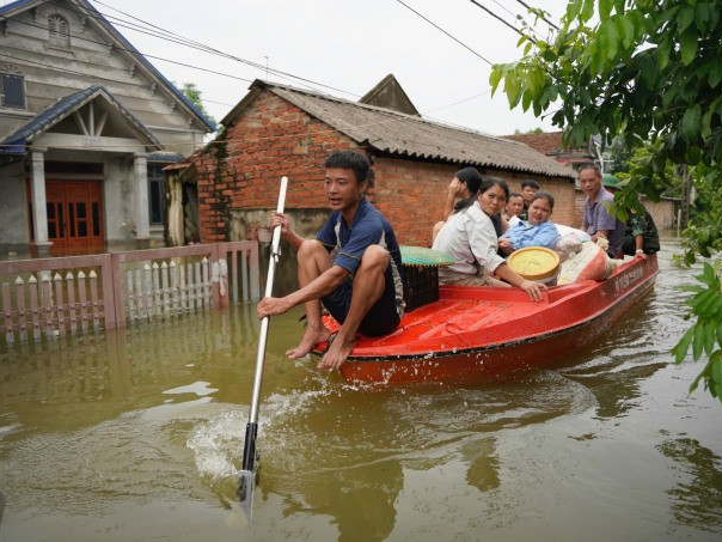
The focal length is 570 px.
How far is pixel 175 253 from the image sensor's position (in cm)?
744

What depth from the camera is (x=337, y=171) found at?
4.02 m

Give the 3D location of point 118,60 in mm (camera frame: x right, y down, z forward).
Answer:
(-7653, -6654, 18144)

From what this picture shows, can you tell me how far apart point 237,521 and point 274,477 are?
43 cm

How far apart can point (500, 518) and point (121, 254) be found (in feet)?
17.9

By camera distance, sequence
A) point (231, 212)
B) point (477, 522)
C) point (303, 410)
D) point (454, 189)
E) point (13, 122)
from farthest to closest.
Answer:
point (13, 122) > point (231, 212) > point (454, 189) > point (303, 410) > point (477, 522)

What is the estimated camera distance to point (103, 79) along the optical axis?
17631 millimetres

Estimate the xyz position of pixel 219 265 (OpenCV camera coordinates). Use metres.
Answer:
(-1.98, -0.08, 8.02)

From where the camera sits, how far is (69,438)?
3735 millimetres

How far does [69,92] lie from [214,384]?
1524cm

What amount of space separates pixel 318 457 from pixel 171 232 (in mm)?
9727

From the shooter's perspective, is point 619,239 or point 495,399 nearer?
point 495,399

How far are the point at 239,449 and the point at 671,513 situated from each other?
2353 mm

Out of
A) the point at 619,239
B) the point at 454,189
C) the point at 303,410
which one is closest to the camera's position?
the point at 303,410

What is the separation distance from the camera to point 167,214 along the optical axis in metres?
12.2

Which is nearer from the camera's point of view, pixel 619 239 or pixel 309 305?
pixel 309 305

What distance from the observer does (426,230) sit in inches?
387

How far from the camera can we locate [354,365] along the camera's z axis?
417 cm

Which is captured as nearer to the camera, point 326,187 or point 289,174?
point 326,187

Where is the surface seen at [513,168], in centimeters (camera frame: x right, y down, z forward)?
(330, -223, 1233)

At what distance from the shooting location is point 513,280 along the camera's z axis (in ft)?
16.4

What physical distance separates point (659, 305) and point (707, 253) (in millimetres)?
4680

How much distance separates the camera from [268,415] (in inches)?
160
